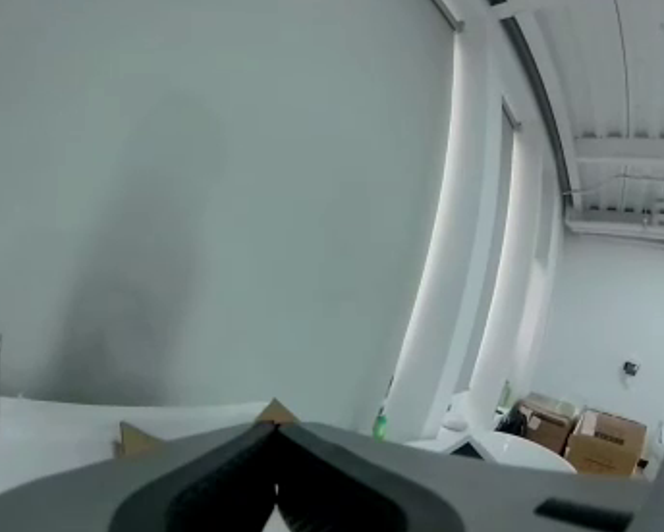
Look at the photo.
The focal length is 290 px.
Question: Depth estimate for the spot at pixel (456, 118), please. Give it in m. Just the number.
Answer: 1.253

Question: Camera distance of the spot at pixel (327, 35)? Give it in m. Just the number.
Answer: 0.748

Question: Would the spot at pixel (336, 87) be farther from the viewpoint than the spot at pixel (454, 272)?
Answer: no

Question: Need depth of the spot at pixel (290, 311) from the camera. Give it in m. Just the number.
Answer: 0.774

Question: distance from camera to the spot at pixel (442, 288)? Give it in m. Just the number.
Answer: 1.149

Question: i need the depth for the spot at pixel (423, 423)
Give it in m. Just the number.
Answer: 1.055

Question: Distance between the spot at pixel (290, 311) and the spot at pixel (327, 35) please
Give it in m. Just the number.
Answer: 0.811

